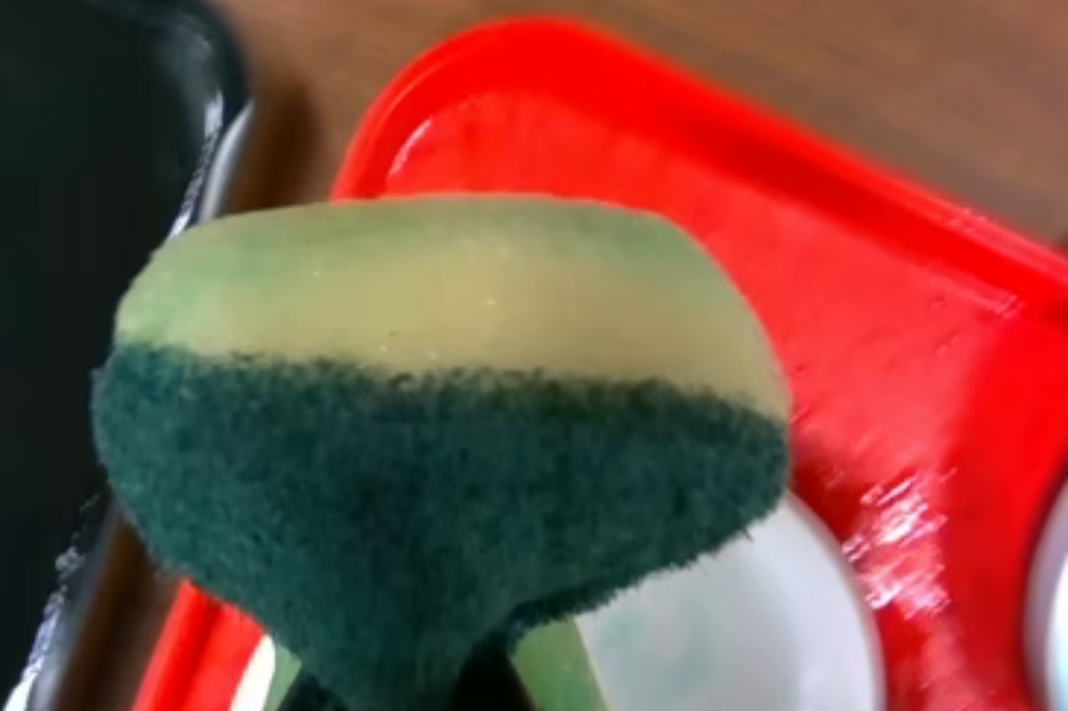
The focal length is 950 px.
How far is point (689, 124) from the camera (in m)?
0.247
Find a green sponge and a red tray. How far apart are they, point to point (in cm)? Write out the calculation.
Green sponge: pixel (443, 405), depth ≈ 6.9 cm
Red tray: pixel (969, 346), depth ≈ 27.8 cm
Offset across the image ≈ 16.1 cm
Depth offset = 27.8 - 6.9 = 20.9 cm
Total distance = sqrt(offset across the image^2 + depth offset^2) = sqrt(16.1^2 + 20.9^2) = 26.4 cm
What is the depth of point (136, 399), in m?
0.072
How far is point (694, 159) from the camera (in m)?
0.253
